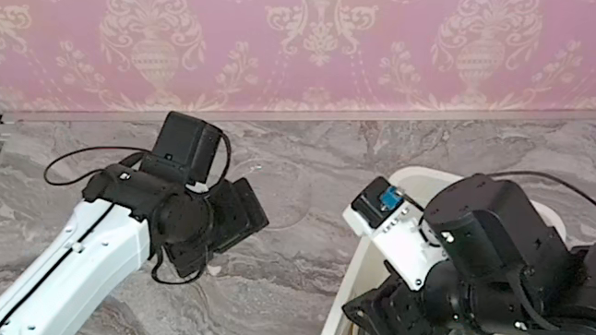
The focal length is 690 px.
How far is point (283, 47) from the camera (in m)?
1.154
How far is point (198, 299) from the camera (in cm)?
99.9
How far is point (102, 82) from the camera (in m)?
1.215
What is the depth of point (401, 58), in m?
1.174
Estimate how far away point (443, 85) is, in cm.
121.5
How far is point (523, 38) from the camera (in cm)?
114.4
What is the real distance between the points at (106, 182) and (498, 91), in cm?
85.0
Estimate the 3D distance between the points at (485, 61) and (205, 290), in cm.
61.5
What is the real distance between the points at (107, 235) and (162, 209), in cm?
6.3
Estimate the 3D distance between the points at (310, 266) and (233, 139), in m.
0.296
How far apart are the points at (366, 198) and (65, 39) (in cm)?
76.8
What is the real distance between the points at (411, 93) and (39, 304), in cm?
88.3
